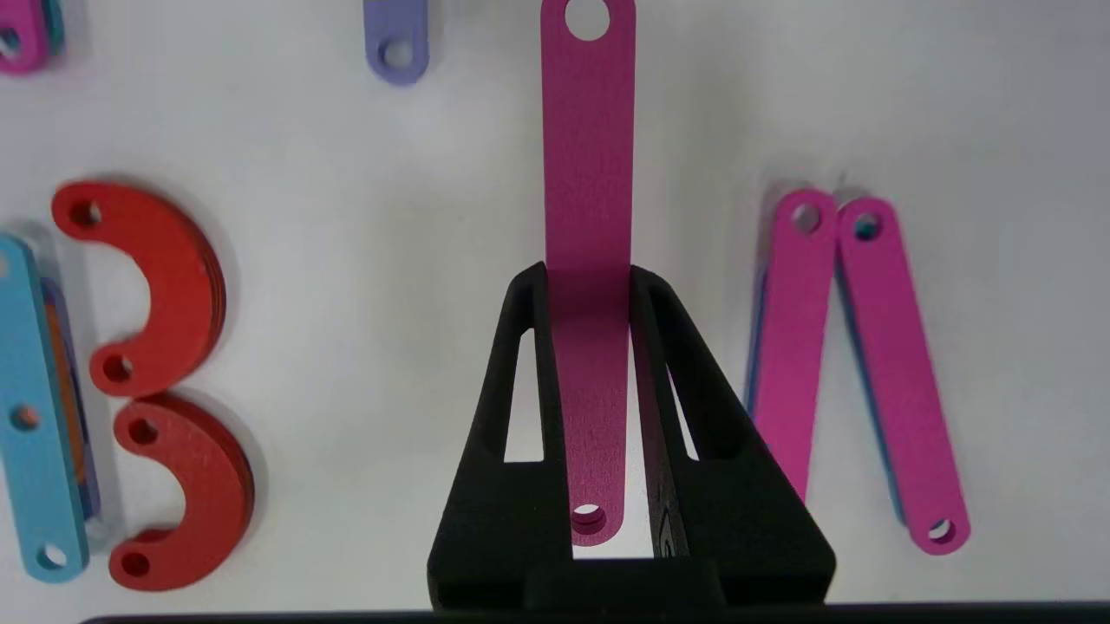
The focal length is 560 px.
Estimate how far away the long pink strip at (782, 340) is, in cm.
18.4
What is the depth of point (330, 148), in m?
0.180
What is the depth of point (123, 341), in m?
0.189
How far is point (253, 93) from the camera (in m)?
0.177
